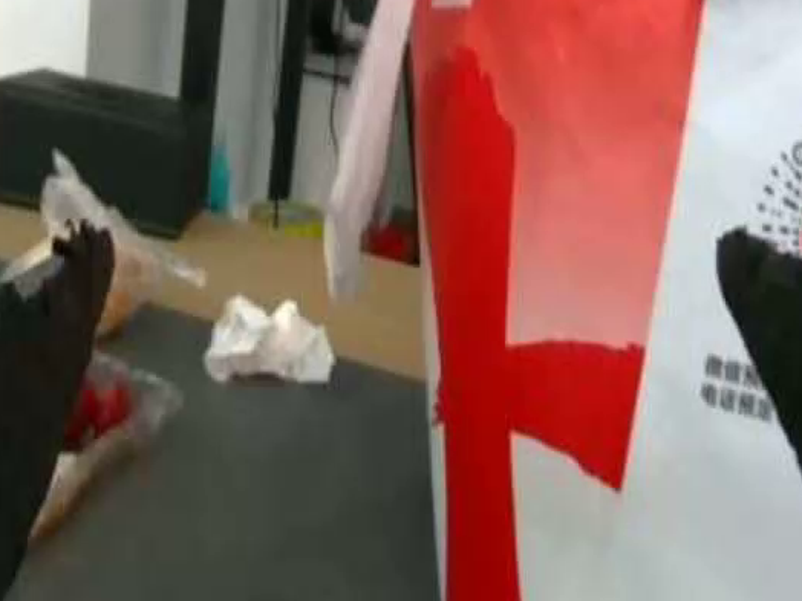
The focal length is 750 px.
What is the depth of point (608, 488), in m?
0.22
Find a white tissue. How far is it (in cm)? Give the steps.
Location: (283, 344)
Opposite edges: (212, 338), (328, 340)
Size in the image = sqrt((328 - 212)^2 + (340 - 338)^2) = 116 px
True size: about 8.9 cm
Depth = focal length * true size / size in the image = 750 * 8.9 / 116 = 57.5 cm
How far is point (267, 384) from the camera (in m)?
0.54
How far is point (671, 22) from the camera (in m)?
0.20
